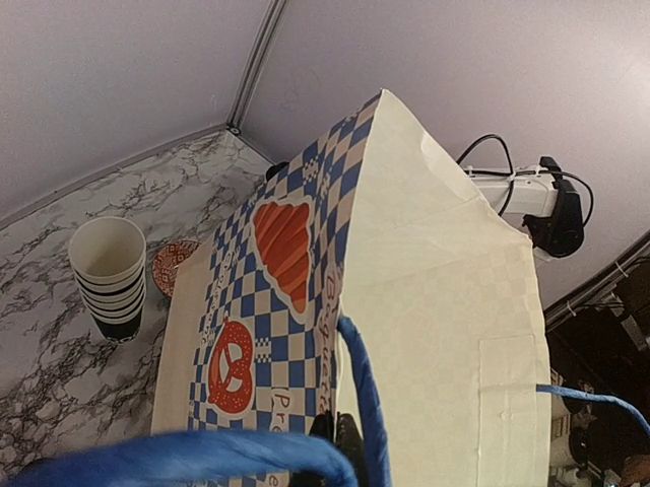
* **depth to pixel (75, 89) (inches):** 17
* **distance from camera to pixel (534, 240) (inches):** 18
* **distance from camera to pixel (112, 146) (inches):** 24
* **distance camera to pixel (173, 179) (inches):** 27
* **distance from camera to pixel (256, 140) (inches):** 37
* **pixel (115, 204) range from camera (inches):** 23
